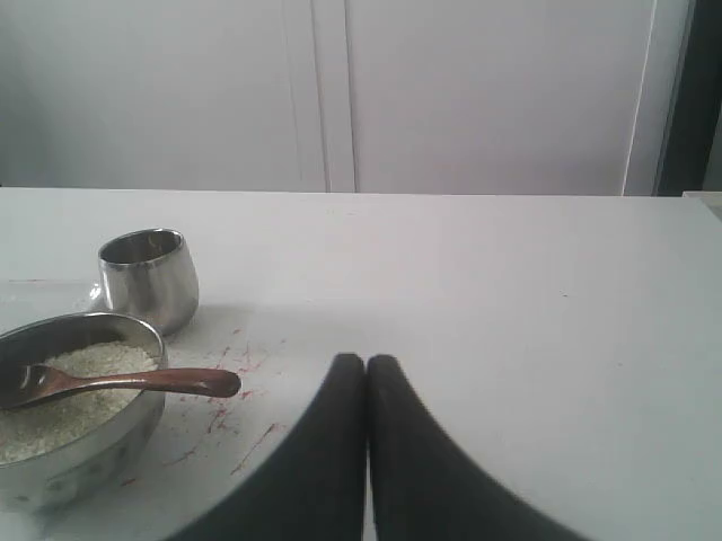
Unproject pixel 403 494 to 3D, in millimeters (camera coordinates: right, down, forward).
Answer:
(5, 29, 65)

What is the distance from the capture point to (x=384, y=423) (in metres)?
0.08

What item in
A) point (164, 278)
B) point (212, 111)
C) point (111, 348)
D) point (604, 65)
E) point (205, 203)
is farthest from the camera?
point (212, 111)

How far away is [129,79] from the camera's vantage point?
45.81 inches

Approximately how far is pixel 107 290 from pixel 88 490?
0.19 m

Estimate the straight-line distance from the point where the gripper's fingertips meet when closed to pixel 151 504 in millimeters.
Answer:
277

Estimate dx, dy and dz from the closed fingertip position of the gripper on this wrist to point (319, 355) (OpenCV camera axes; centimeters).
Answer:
(-3.3, 5.9, 33.8)

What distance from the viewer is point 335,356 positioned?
0.342 feet

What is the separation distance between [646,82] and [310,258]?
77.9 cm

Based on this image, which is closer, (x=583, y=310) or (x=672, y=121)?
(x=583, y=310)

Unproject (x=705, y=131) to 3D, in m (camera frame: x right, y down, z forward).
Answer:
(0.631, -0.208, 1.025)

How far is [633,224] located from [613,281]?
147mm

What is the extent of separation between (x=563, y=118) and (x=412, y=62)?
0.31m

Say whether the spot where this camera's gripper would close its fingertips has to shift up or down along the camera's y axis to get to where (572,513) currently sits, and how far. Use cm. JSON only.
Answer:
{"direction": "down", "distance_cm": 12.1}

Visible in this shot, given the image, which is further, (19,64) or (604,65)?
(19,64)

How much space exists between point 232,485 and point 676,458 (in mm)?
371

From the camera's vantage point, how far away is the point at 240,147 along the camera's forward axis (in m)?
1.20

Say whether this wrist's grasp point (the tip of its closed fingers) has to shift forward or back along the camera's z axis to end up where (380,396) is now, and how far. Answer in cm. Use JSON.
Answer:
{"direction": "back", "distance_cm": 2.7}

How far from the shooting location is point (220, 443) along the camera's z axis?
377 mm

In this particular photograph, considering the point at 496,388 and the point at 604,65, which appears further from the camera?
the point at 604,65

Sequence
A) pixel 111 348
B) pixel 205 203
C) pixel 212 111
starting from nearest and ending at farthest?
pixel 111 348
pixel 205 203
pixel 212 111

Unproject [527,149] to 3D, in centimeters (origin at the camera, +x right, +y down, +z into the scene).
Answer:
(33.3, -19.0, 111.2)

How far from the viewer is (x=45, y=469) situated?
0.951 ft

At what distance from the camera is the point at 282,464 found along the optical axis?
72mm

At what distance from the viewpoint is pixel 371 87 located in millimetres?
1097

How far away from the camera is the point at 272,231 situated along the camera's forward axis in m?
0.68

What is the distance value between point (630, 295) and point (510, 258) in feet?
0.40
